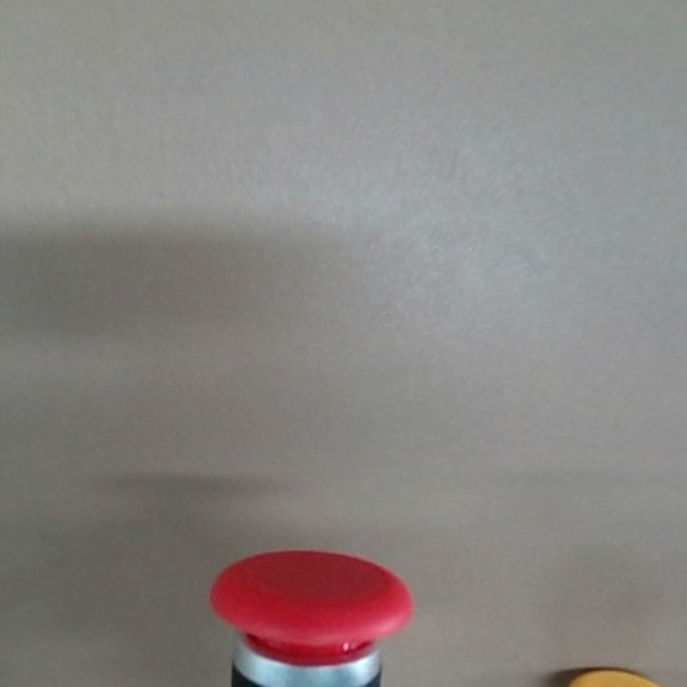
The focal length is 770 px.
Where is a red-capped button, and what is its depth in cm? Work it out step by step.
Position in the image: (309, 608)
Edges: (212, 607), (410, 607)
Span in the image = 410 - 212 = 198 px
Actual span: about 3.6 cm
Distance = focal length * actual span / span in the image = 770 * 3.6 / 198 = 14.0 cm
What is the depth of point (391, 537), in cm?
24.2
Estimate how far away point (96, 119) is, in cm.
20.3
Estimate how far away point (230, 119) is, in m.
0.21
